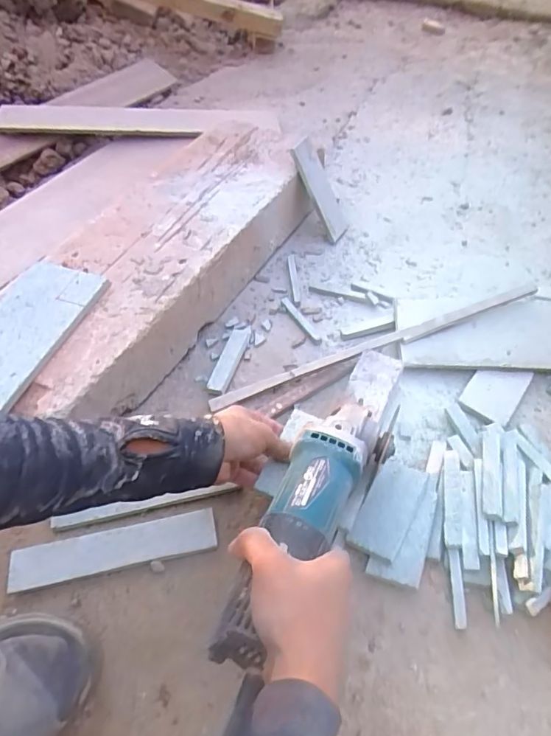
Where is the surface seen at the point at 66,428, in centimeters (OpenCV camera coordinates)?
(-15.5, 4.5, 36.3)

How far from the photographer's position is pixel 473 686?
413 millimetres

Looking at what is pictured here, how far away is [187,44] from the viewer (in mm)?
1267

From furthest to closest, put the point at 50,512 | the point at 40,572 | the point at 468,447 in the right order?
the point at 468,447, the point at 40,572, the point at 50,512

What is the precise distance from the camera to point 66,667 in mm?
405

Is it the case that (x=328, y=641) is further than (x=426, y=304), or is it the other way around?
(x=426, y=304)

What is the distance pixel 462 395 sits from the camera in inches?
23.32

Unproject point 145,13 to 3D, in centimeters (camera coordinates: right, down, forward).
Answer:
(-32.5, -88.5, 122.4)

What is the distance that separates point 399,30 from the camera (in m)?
1.339

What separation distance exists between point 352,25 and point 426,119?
585 millimetres

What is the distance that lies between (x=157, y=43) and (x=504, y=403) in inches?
49.13

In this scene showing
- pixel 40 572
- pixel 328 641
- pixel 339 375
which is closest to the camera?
pixel 328 641

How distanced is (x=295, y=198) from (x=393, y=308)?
249mm

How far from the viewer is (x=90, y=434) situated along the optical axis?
1.211 feet

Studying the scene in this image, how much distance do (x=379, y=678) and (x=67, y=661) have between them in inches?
10.39

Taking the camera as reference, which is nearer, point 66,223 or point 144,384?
point 144,384

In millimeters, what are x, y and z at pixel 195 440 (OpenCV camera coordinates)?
(-67, 61, 411)

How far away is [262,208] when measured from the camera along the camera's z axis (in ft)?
2.230

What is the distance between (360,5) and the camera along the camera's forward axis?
4.763 feet

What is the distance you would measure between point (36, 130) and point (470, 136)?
86.4 cm

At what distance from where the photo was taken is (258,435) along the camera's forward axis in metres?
0.452

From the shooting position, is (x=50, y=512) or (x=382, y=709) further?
(x=382, y=709)

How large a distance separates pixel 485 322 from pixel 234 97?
0.826 metres
